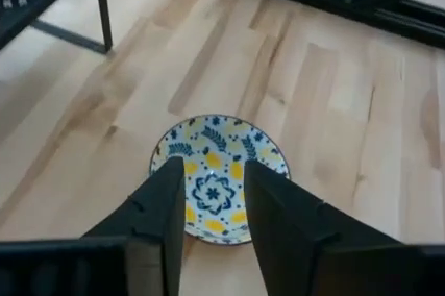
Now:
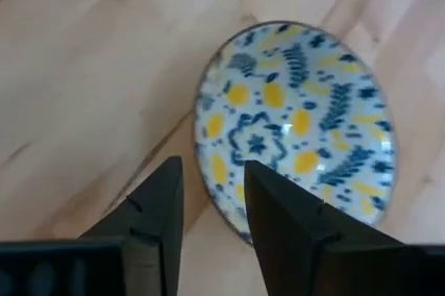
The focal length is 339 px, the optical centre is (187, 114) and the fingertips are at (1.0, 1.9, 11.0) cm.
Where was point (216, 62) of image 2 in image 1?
[156, 152]
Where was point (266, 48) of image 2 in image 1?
[190, 135]
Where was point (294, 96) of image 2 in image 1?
[226, 156]
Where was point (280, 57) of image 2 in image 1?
[203, 137]
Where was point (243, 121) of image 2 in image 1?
[199, 182]
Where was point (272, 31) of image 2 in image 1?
[186, 125]
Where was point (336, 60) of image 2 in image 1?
[233, 126]
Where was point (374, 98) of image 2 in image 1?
[263, 138]
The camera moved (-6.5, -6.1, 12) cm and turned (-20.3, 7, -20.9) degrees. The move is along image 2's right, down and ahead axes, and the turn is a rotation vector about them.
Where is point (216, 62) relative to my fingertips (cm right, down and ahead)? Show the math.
Match in image 1: (156, 152)
Lens distortion: small
With the camera's turn undone = (156, 152) rotated by (20.3, -7, 20.9) degrees = (123, 10)
Disparity in x = 123 − 216 = -93 px
Pixels from centre = 123 − 187 = -64 px
Depth = (focal length × move right − pixels from centre × move ahead) ÷ disparity = (339 × (-6.5) − (-64) × 12) ÷ (-93) = (-2203.5 − (-768)) ÷ (-93) = -1435.5 ÷ (-93) = 15.4 cm
Right of the camera = (x − centre x) × depth ÷ focal length = (216 − 187) × 15.4 ÷ 339 = 1.3 cm
Down from the camera = (y − centre y) × depth ÷ focal length = (62 − 114) × 15.4 ÷ 339 = -2.4 cm
From the fingertips = (right, down, depth) − fingertips = (1.3, -2.4, 15.4) − (1.0, 1.9, 11.0) = (0.3, -4.3, 4.4) cm
Is that point where the fingertips would close? no
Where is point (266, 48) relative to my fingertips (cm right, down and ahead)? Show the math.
Match in image 1: (190, 135)
Lens distortion: small
With the camera's turn undone = (190, 135) rotated by (20.3, -7, 20.9) degrees = (163, 6)
Disparity in x = 163 − 266 = -103 px
Pixels from centre = 163 − 187 = -24 px
Depth = (focal length × move right − pixels from centre × move ahead) ÷ disparity = (339 × (-6.5) − (-24) × 12) ÷ (-103) = (-2203.5 − (-288)) ÷ (-103) = -1915.5 ÷ (-103) = 18.6 cm
Right of the camera = (x − centre x) × depth ÷ focal length = (266 − 187) × 18.6 ÷ 339 = 4.3 cm
Down from the camera = (y − centre y) × depth ÷ focal length = (48 − 114) × 18.6 ÷ 339 = -3.6 cm
From the fingertips = (right, down, depth) − fingertips = (4.3, -3.6, 18.6) − (1.0, 1.9, 11.0) = (3.3, -5.5, 7.6) cm
Is that point where the fingertips would close? no
